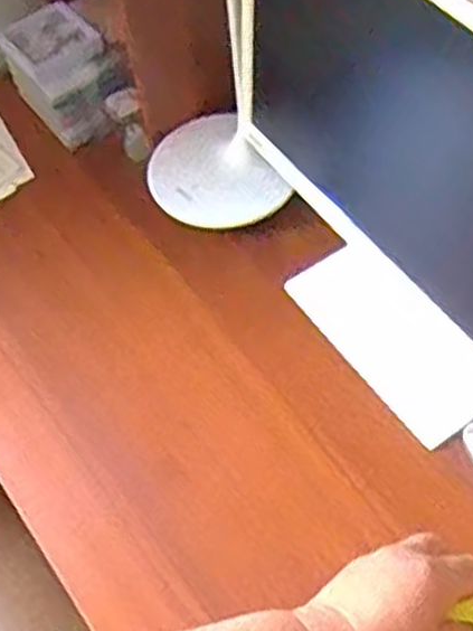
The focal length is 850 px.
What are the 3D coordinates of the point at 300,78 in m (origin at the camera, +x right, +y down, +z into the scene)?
(0.062, -0.232, 0.809)

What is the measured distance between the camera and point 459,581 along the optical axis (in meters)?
0.494

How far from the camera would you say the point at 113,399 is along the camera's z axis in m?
0.859

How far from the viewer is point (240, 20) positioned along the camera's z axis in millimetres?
769

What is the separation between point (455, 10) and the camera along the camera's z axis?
0.531m

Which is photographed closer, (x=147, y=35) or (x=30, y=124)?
(x=147, y=35)

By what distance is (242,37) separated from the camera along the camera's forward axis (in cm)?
78.5

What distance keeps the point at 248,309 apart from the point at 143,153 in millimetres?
248

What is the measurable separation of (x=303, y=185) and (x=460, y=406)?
279 mm

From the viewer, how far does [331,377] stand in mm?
810

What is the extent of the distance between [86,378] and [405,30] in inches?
18.27

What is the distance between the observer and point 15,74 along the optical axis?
3.307ft

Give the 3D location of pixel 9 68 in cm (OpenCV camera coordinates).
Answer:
(-27.7, -30.0, 101.6)

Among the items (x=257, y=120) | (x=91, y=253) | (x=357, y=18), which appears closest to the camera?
(x=357, y=18)

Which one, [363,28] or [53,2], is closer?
[363,28]

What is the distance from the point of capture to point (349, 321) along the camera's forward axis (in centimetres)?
84.5

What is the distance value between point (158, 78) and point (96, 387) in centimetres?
33.9

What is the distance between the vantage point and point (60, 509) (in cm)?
82.9

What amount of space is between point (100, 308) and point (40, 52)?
31.9 centimetres

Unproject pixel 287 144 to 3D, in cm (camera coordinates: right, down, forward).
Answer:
(5.3, -17.7, 86.2)

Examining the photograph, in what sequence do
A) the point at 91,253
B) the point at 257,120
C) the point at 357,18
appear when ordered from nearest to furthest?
the point at 357,18 < the point at 257,120 < the point at 91,253

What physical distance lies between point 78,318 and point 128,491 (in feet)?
0.654

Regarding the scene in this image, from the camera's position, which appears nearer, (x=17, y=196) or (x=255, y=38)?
(x=255, y=38)
